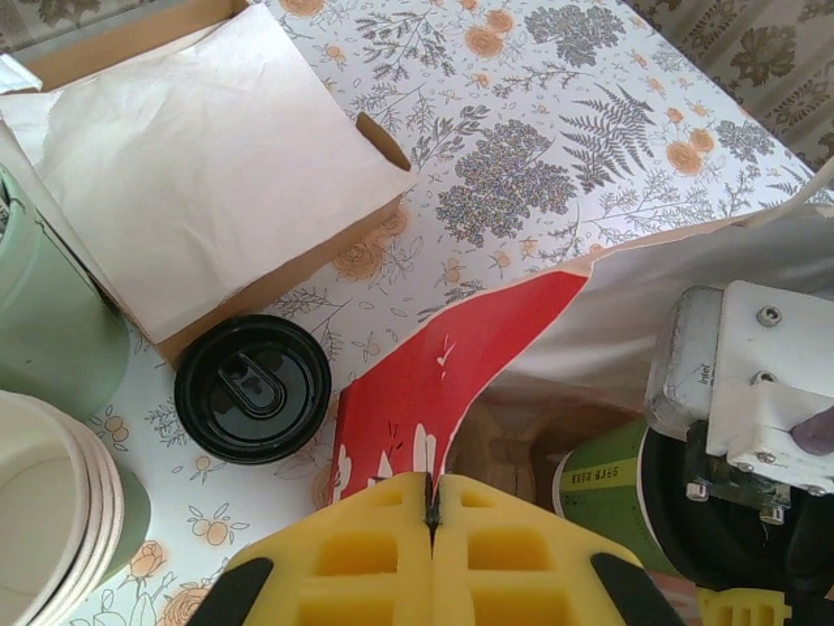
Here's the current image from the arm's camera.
**Question:** will need to grip the black lid at pixel (253, 378), how wide is it
(A) 5.6 centimetres
(B) 9.0 centimetres
**Answer:** B

**Question:** Compare the depth of the black lid at pixel (253, 378) and the green cup at pixel (65, 351); which is closer to the camera?
(A) the green cup
(B) the black lid
**Answer:** A

